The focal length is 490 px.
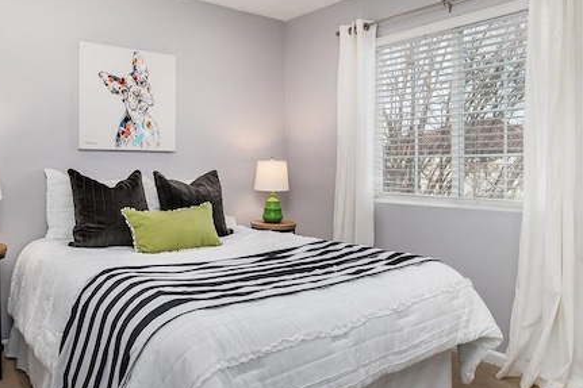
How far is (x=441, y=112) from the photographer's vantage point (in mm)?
3490

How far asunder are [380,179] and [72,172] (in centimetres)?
224

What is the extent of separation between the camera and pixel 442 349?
211 centimetres

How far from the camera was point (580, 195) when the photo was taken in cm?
277

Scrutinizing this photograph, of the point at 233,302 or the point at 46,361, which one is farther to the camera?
the point at 46,361

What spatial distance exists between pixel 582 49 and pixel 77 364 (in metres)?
2.86

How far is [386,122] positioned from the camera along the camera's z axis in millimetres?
3826

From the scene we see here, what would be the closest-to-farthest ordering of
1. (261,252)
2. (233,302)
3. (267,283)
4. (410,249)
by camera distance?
(233,302), (267,283), (261,252), (410,249)

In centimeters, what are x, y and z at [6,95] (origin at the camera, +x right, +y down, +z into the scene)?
(-179, -62, 294)

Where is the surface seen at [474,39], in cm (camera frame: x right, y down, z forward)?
(115, -98, 333)

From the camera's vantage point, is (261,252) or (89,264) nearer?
(89,264)

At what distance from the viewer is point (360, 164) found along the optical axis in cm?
379

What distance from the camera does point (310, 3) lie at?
4.12 metres

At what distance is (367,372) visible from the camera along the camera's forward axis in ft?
5.74

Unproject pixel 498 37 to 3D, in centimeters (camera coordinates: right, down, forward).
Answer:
(125, -96, 322)

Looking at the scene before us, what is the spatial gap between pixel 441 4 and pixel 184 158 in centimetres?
210

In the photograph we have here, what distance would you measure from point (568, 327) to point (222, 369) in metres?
2.17

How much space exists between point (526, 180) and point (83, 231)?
8.39 ft

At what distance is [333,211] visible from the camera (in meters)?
4.14

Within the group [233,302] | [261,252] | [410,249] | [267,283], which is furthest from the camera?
[410,249]

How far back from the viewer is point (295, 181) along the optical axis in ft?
14.7

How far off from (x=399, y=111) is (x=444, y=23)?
0.64 metres

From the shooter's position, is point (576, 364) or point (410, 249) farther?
point (410, 249)
